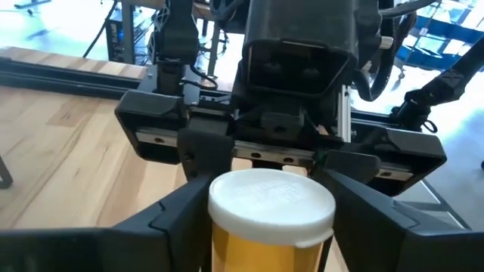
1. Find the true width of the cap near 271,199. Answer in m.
0.039 meters.
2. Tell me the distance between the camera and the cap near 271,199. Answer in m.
0.079 meters.
